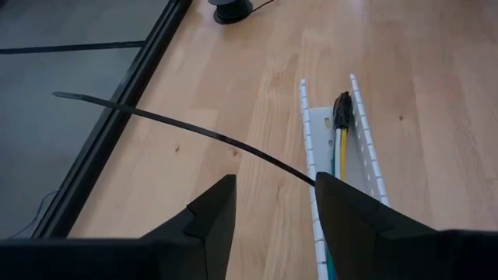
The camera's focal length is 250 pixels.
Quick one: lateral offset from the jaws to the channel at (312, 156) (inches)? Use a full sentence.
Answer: The lateral offset of the channel at (312, 156) from the gripper fingertips is 1.5 inches to the right.
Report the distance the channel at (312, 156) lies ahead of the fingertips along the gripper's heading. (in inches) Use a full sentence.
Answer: For the fingertips to be even with the channel at (312, 156), the arm must advance 3.6 inches.
